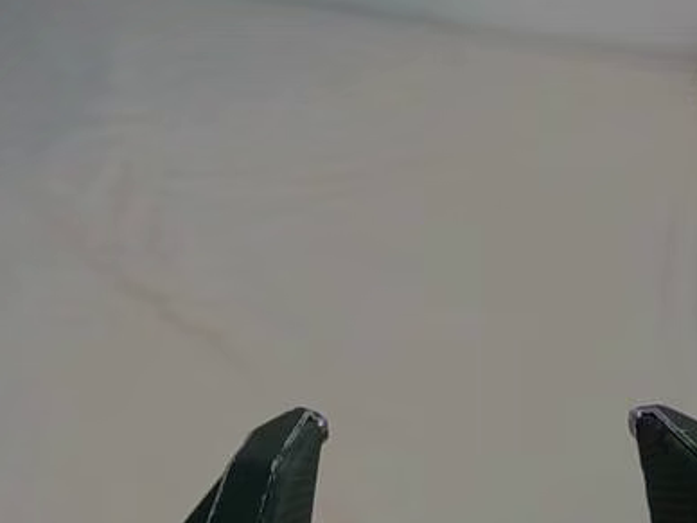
(1) depth check: the point at (633, 47) beyond the point at (99, 304)? True or false?
Solution: True.
(2) Please tell me the depth of the point at (20, 378) as seen from the camera. Measure in mm. Roughly is fine.
Solution: Approx. 560 millimeters.
(3) Check which of the point at (629, 336) and the point at (482, 482) is farther from the camera.
Solution: The point at (629, 336).
